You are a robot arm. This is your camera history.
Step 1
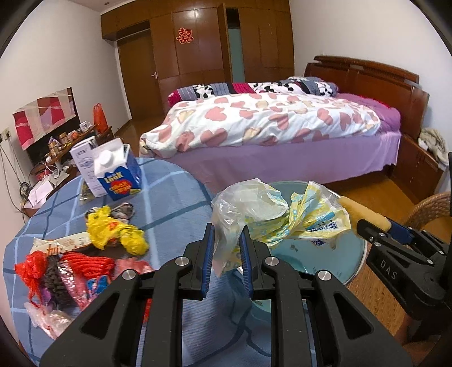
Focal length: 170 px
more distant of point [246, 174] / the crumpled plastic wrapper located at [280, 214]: point [246, 174]
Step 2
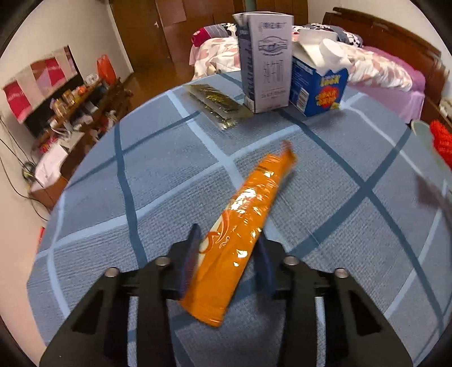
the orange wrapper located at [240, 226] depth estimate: 109 millimeters
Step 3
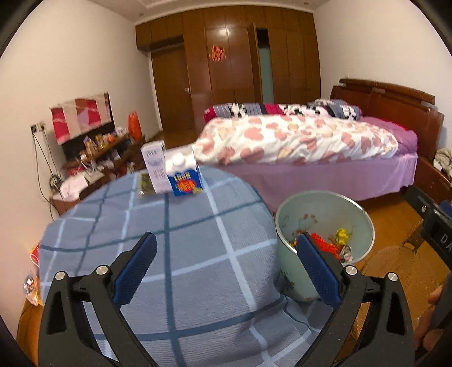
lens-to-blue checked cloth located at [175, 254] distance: 272 millimeters
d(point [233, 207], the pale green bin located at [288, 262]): 157 millimeters
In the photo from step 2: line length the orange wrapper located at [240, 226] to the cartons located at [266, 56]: 170 millimeters
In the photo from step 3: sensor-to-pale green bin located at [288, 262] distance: 282 millimeters
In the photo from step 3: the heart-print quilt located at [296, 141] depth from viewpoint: 831 millimeters
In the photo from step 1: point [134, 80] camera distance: 2883 millimeters
